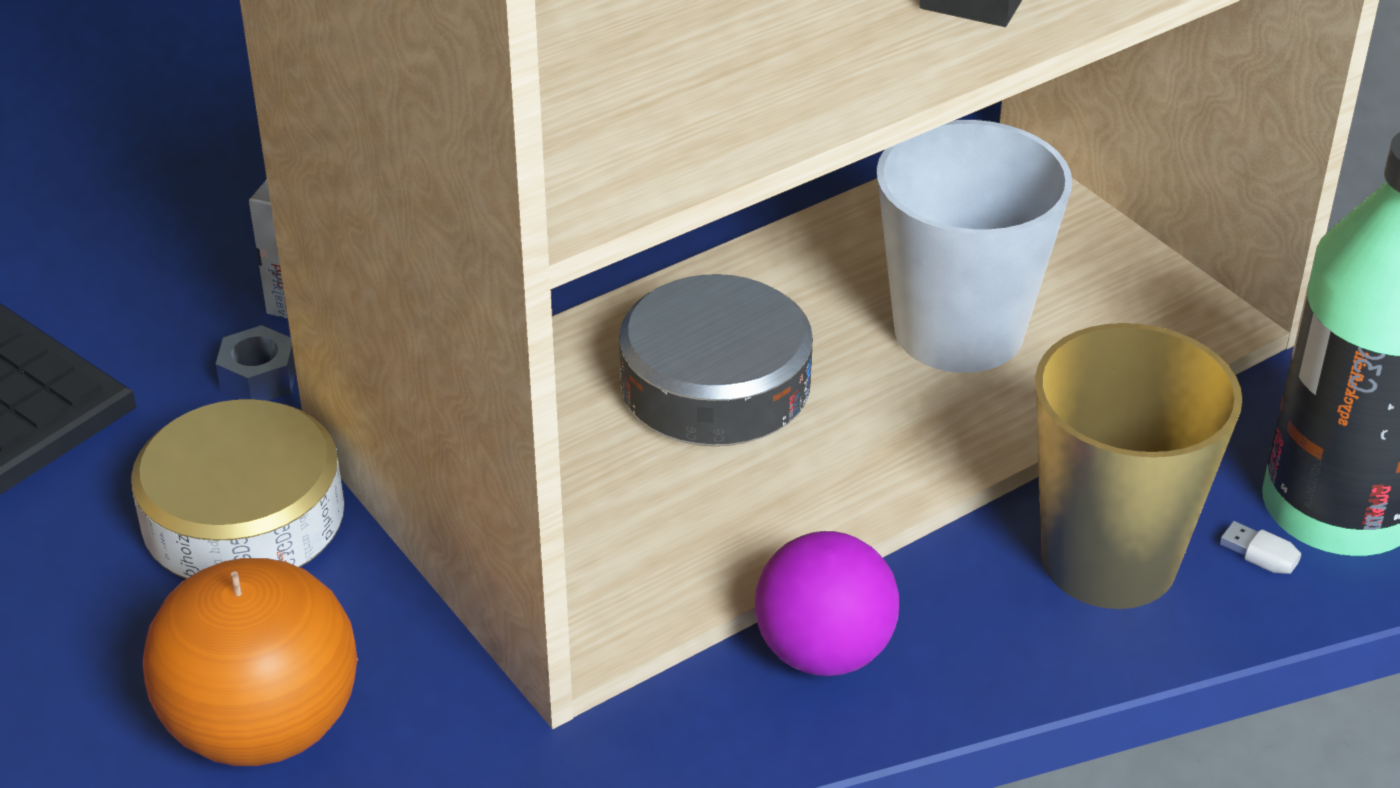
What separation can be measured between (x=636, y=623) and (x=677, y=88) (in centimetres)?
22.3

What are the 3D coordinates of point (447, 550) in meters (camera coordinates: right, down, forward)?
(-0.101, 0.062, 0.907)

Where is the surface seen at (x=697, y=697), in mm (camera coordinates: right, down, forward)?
(-1, 119, 896)

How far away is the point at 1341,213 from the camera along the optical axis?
2356mm

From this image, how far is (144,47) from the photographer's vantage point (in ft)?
4.103

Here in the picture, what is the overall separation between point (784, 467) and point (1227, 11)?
0.281 m

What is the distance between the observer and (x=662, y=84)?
82.3 cm

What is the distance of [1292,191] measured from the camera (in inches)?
39.91

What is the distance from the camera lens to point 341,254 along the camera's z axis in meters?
0.878

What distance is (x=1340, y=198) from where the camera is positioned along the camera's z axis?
2.376 metres

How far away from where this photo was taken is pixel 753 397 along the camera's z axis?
973mm

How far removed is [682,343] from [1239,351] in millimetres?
259

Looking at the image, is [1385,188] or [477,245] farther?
[1385,188]

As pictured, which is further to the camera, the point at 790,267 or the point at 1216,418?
the point at 790,267

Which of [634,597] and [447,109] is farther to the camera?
[634,597]

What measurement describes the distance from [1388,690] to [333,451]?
1177 millimetres

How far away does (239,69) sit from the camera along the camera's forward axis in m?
1.234
